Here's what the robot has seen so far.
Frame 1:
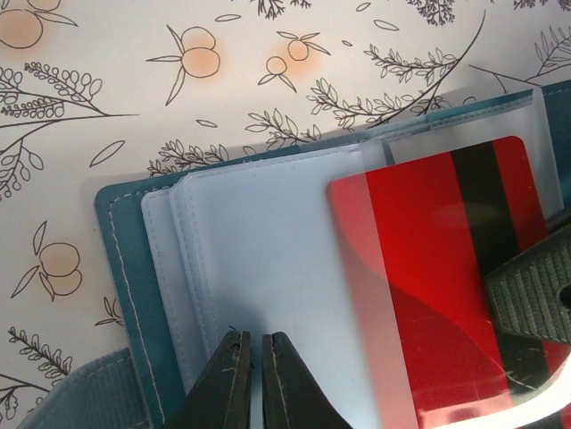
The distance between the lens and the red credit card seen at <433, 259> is eleven centimetres.
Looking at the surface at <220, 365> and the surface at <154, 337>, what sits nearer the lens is the surface at <220, 365>.
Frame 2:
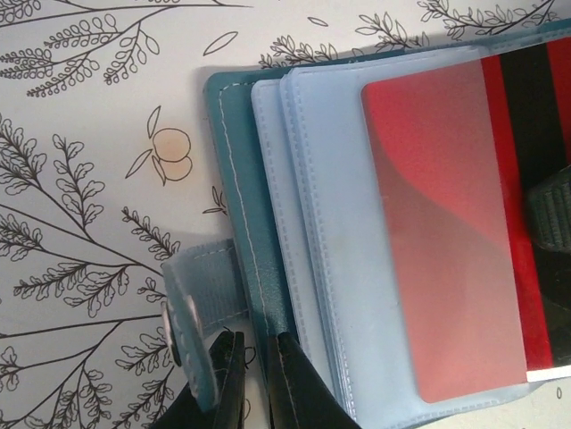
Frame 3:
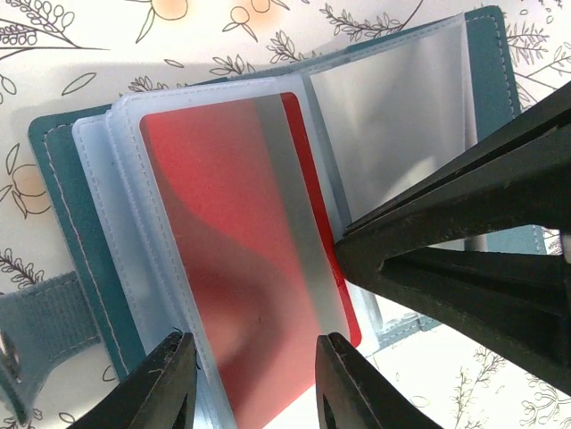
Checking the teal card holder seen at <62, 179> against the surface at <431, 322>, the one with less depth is the teal card holder seen at <62, 179>.
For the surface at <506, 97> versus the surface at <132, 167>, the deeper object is the surface at <506, 97>.
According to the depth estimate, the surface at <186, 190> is nine centimetres from the camera.
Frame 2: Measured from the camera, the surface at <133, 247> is nine centimetres away.
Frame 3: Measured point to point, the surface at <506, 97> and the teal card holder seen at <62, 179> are fifteen centimetres apart.
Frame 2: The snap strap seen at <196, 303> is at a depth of ten centimetres.
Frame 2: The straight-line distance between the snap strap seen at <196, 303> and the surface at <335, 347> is four centimetres.
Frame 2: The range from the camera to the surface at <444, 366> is eleven centimetres.
